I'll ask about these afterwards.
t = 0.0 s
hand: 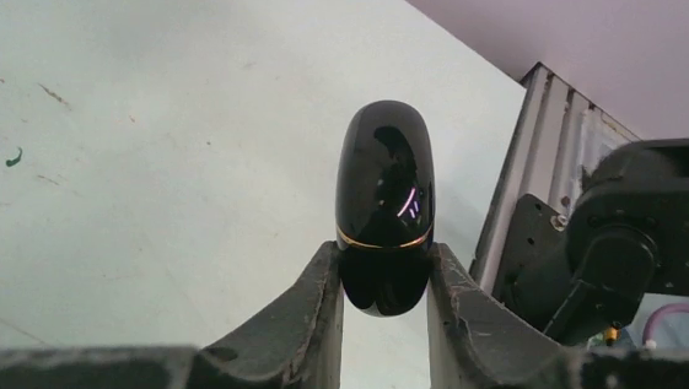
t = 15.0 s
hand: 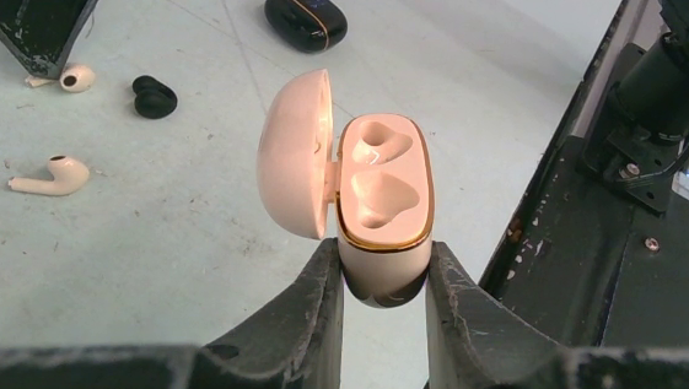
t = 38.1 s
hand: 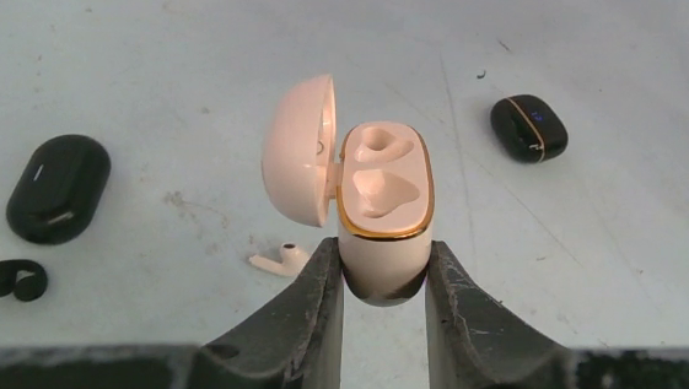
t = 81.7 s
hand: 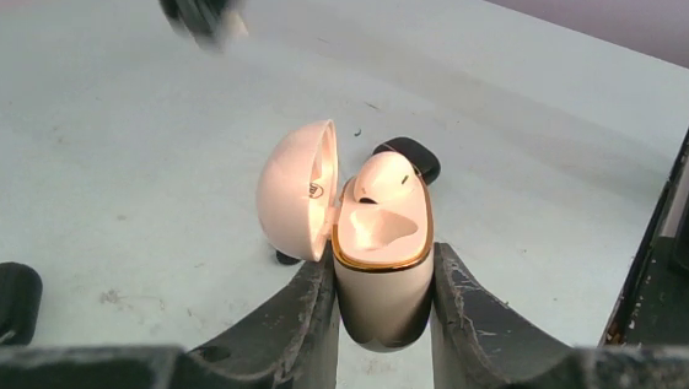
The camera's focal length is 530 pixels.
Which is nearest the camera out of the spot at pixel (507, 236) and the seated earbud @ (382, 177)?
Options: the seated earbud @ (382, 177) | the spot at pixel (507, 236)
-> the seated earbud @ (382, 177)
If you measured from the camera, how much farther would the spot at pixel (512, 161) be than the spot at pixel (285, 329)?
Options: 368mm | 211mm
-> 368mm
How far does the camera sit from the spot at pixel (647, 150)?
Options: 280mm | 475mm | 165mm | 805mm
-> 475mm
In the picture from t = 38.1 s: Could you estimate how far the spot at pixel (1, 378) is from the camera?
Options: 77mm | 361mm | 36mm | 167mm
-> 36mm
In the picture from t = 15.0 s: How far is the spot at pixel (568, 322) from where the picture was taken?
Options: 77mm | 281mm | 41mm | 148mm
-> 281mm
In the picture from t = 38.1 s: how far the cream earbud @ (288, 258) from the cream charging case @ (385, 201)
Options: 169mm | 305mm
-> 169mm
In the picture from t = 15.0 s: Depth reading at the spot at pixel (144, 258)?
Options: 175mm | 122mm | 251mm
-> 251mm
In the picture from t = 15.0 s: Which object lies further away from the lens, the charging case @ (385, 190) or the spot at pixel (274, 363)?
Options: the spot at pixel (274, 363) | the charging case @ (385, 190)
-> the charging case @ (385, 190)
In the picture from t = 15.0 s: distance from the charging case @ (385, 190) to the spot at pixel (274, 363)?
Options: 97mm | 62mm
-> 62mm
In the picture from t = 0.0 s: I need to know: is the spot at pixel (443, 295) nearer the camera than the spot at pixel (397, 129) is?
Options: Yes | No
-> Yes
